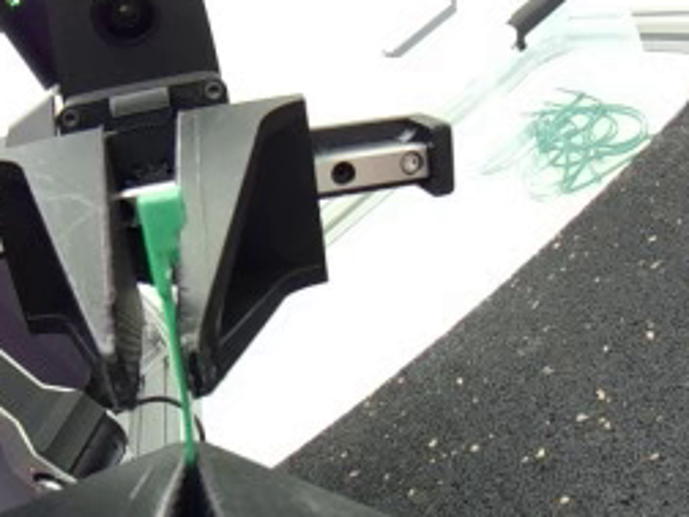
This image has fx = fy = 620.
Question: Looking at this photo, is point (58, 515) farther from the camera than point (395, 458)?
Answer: No.

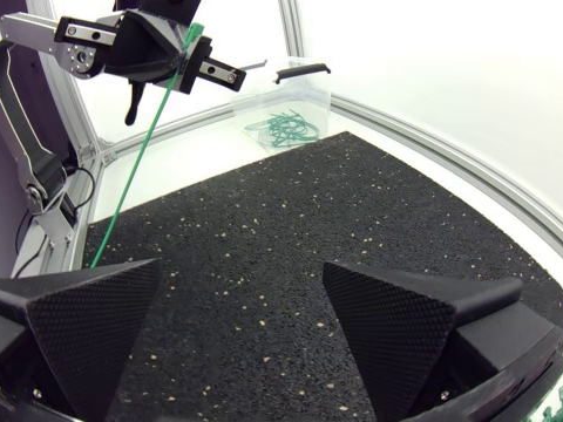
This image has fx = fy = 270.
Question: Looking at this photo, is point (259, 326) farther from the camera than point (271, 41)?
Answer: No.

